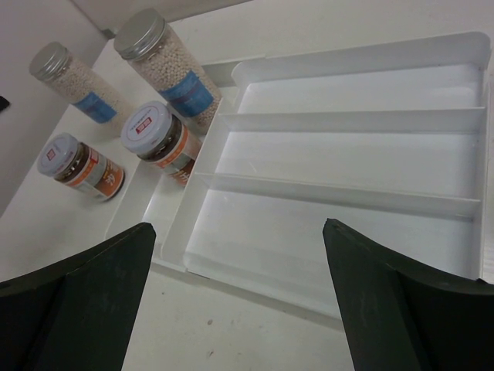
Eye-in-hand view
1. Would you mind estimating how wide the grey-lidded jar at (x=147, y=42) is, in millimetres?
54 millimetres
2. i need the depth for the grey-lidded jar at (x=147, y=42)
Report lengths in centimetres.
29.2 centimetres
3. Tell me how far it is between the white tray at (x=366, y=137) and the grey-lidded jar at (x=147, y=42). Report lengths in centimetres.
23.5 centimetres
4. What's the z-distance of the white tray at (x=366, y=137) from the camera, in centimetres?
30.3 centimetres
